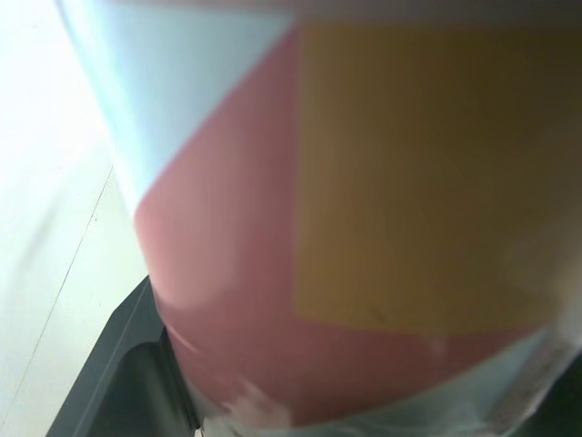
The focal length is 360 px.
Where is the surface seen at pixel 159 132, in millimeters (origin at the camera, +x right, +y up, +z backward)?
(-24, 15, -65)

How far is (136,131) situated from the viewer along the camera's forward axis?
0.069m

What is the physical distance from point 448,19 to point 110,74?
2.51 inches

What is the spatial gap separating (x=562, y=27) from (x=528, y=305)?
0.151 ft

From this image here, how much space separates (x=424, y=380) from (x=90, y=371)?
0.050 meters

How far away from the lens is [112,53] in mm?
70

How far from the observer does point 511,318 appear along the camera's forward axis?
59 millimetres

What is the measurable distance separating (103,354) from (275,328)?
2.9cm

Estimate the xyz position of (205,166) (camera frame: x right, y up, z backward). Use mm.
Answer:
(-13, 8, -56)

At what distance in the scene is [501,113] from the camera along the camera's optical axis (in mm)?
57

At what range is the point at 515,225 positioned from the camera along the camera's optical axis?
60 millimetres

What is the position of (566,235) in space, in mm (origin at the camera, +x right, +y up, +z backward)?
(51, -3, -66)

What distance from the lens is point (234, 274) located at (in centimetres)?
5.3

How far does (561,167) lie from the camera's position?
6.1 cm

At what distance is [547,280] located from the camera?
0.065 metres

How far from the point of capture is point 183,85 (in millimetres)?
62

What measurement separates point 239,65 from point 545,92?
0.165 feet
